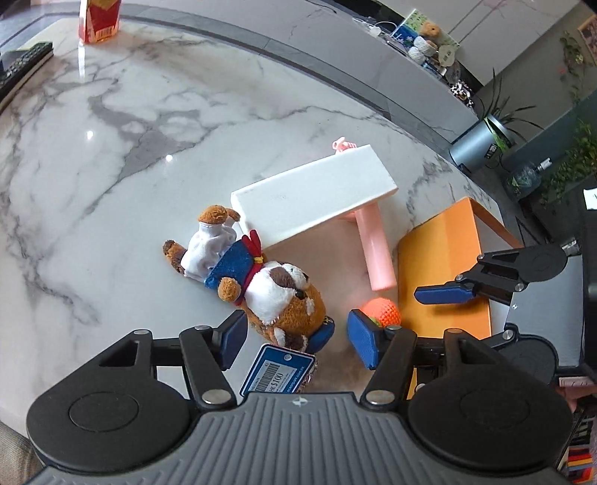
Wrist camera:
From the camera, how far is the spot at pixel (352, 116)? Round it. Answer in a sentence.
From the viewpoint of this photo, the spot at pixel (352, 116) is 0.40m away.

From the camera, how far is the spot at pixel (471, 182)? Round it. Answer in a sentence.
From the viewpoint of this photo, the spot at pixel (471, 182) is 0.54m away.

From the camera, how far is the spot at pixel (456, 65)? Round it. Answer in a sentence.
From the viewpoint of this photo, the spot at pixel (456, 65) is 1.28m away.

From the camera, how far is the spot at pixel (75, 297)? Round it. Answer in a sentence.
From the viewpoint of this photo, the spot at pixel (75, 297) is 0.16m away.

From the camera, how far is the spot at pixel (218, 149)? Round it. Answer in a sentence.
From the viewpoint of this photo, the spot at pixel (218, 149) is 0.27m away.

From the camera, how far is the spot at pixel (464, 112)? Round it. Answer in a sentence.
From the viewpoint of this photo, the spot at pixel (464, 112) is 1.38m away.

